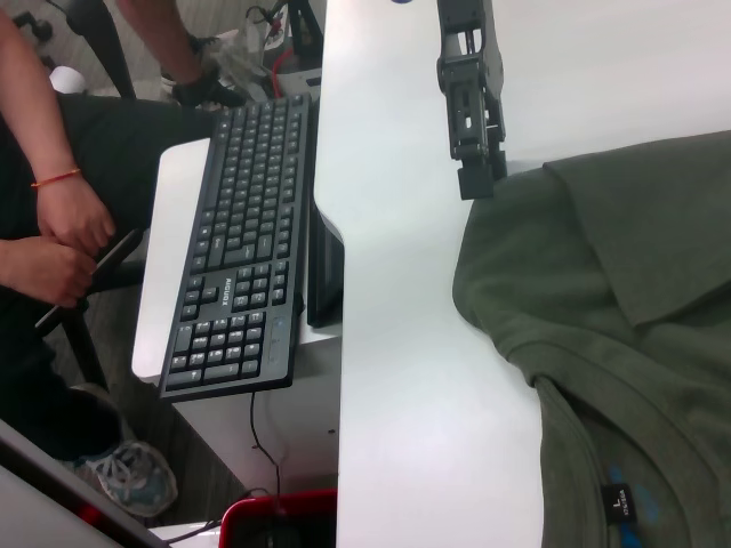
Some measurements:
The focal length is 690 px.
- Tell me the distance from the viewpoint to the spot at (416, 72). Round it. Reply in plain English.
- Around 57 centimetres.
- What's the camera depth reading for the neck label @ (617, 502)? Round it. Reply in plain English.
- 30 centimetres from the camera.
- From the camera's viewpoint, is the spot at (690, 510) closer in than the spot at (104, 194)?
- yes
- Depth estimate for the spot at (470, 93), please. Round it. Reply in plain English.
- The spot at (470, 93) sits about 35 centimetres away.
- Give me the difference in range between the spot at (109, 411) and the spot at (671, 199), the first being farther. Round it. Reply in plain English.
- Roughly 70 centimetres farther from the camera.
- Tell me the distance between the camera and the spot at (200, 473). Round it. Reply in plain English.
- Maybe 118 centimetres.
- How much is the distance from the neck label @ (617, 502) to the spot at (200, 473)? Round it. Reply in plain English.
- Approximately 100 centimetres.
